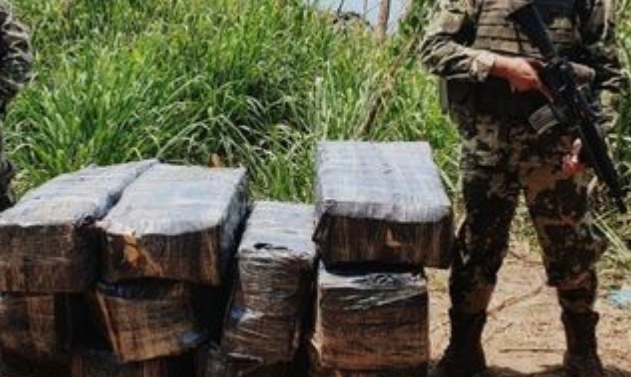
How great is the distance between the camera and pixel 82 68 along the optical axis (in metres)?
4.98

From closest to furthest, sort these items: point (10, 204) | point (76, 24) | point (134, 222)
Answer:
1. point (134, 222)
2. point (10, 204)
3. point (76, 24)

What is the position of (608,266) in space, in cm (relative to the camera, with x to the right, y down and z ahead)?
(134, 35, 444)

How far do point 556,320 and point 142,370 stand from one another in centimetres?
191

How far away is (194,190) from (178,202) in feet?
0.45

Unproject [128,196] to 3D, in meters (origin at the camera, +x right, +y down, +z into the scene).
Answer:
(-0.61, 0.03, 3.05)

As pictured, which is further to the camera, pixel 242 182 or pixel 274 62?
pixel 274 62

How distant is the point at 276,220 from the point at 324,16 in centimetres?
302

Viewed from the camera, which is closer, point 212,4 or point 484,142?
point 484,142

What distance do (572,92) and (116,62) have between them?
2.87 meters

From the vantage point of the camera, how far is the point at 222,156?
5.14 metres

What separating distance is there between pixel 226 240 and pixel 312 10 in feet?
10.6

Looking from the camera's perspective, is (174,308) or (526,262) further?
(526,262)

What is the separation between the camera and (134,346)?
9.49 feet

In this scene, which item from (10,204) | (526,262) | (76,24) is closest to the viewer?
(10,204)

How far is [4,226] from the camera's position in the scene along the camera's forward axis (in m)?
2.81

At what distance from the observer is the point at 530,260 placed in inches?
183

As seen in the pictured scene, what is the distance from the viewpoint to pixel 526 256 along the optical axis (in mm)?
4683

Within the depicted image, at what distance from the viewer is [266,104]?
5293 millimetres

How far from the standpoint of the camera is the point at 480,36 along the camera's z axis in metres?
3.06

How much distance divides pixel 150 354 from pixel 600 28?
5.79 feet

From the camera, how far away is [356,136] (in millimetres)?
5009

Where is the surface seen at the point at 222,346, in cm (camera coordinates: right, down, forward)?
(-29, 48, 291)
